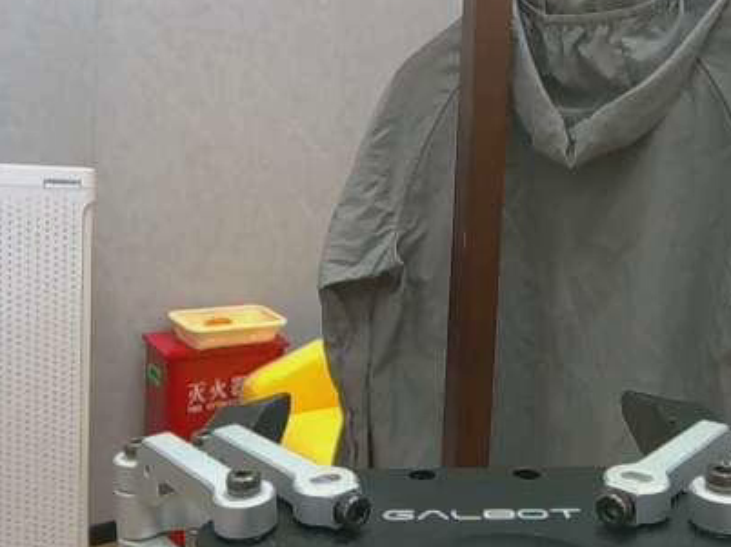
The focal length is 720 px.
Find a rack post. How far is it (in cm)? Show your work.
Location: (477, 137)
Edges: (458, 130), (505, 132)
Span in the image = √((505 − 458)² + (132 − 130)²) = 47 px
Actual span ≈ 4.4 cm
Depth = focal length × actual span / span in the image = 720 × 4.4 / 47 = 67.4 cm
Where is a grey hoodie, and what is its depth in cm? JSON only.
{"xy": [691, 200], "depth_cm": 58.8}
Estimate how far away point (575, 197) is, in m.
0.658
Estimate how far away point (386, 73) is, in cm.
233.0
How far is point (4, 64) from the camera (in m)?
1.687
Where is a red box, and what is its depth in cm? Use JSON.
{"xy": [190, 382], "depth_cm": 182.2}
